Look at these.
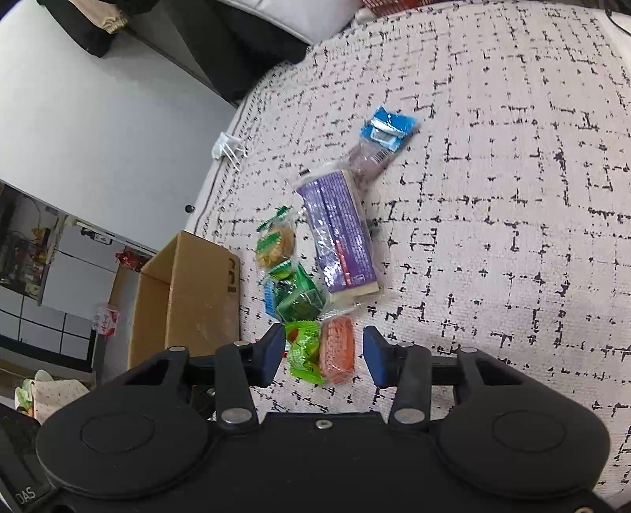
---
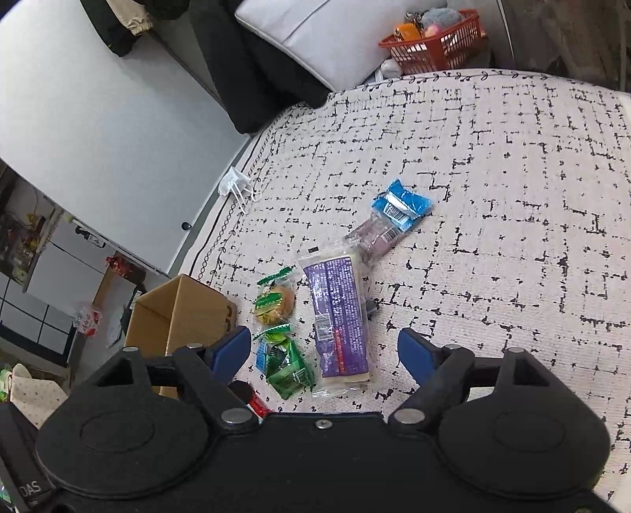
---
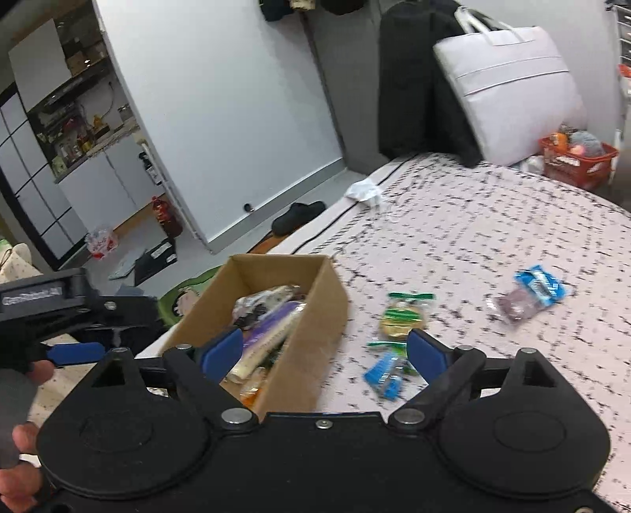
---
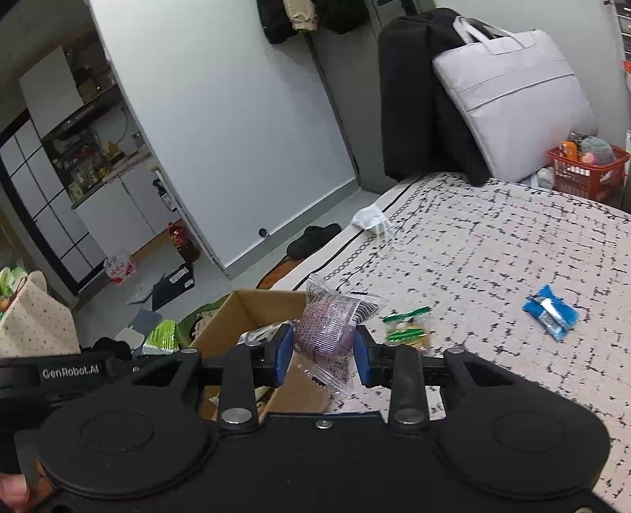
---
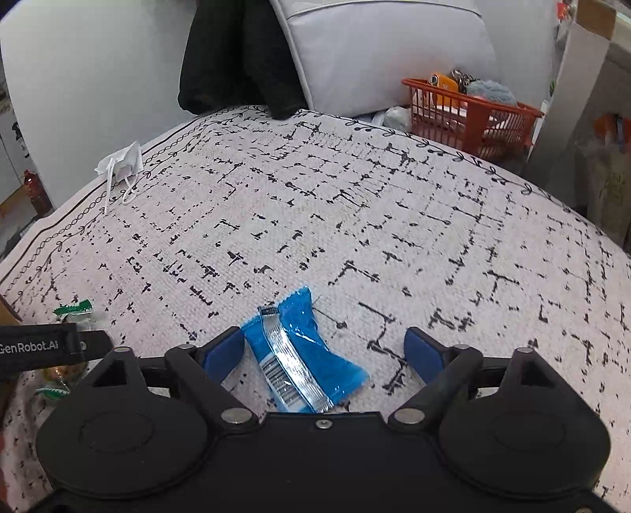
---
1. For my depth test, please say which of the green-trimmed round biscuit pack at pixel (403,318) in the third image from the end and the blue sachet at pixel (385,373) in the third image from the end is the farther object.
The green-trimmed round biscuit pack
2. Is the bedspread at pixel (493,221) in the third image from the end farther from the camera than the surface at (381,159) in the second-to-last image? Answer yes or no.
No
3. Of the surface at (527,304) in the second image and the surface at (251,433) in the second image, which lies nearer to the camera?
The surface at (251,433) in the second image
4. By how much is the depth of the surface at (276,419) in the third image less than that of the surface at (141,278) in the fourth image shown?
179.4 centimeters
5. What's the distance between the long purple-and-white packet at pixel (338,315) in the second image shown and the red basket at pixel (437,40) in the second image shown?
Around 41.8 centimeters
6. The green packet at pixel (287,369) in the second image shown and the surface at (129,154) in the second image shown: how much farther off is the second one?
Around 82.5 centimeters
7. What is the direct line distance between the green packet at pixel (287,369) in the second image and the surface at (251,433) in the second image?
Around 21.7 centimeters
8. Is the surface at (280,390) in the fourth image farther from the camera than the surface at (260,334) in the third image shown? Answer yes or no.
No
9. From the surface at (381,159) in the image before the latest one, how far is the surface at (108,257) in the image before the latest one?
Around 224.8 centimeters
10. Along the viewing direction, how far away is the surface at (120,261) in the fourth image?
Around 193.9 centimeters
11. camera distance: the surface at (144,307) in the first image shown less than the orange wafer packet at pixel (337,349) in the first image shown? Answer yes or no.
No
